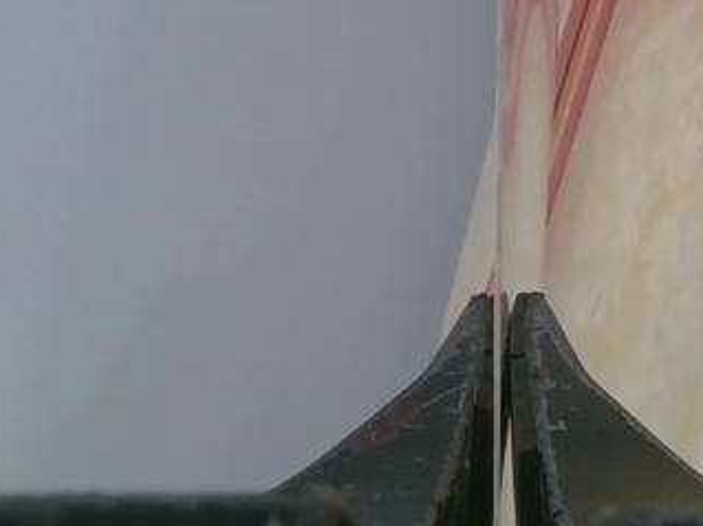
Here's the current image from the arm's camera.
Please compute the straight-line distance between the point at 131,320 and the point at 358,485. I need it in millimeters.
696 mm.
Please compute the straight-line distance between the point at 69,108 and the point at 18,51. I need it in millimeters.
54 mm.
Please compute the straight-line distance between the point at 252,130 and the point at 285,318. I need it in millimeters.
146 mm.
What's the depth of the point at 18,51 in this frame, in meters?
0.74 m.
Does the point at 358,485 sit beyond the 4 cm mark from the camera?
Yes.
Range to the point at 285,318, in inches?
30 in.
